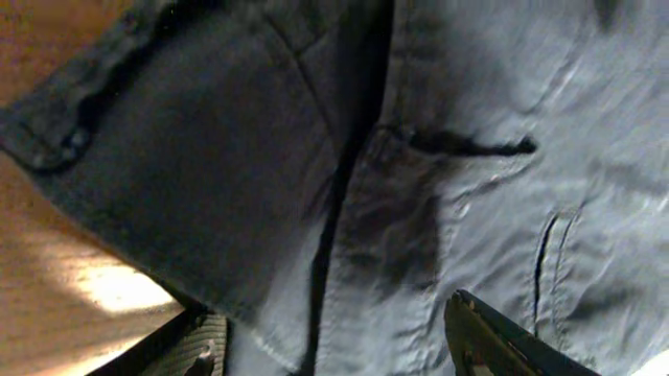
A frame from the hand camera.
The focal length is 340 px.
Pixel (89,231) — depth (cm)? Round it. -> 7 cm
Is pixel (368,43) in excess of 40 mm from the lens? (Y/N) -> Y
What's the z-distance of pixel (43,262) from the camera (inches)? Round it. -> 3 in
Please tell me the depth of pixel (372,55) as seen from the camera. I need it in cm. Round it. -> 9 cm
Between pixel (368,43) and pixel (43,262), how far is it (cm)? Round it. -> 9 cm
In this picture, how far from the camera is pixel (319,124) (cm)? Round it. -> 9 cm
